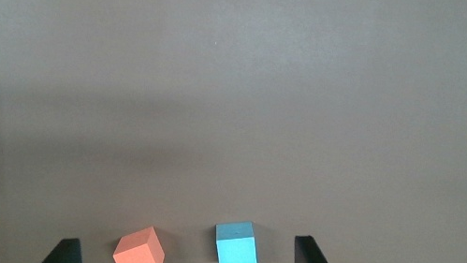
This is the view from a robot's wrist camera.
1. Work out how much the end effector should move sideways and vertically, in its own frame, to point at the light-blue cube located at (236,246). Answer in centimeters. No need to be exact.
5 cm right, 20 cm down
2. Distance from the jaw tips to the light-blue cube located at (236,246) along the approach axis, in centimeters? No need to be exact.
~39 cm
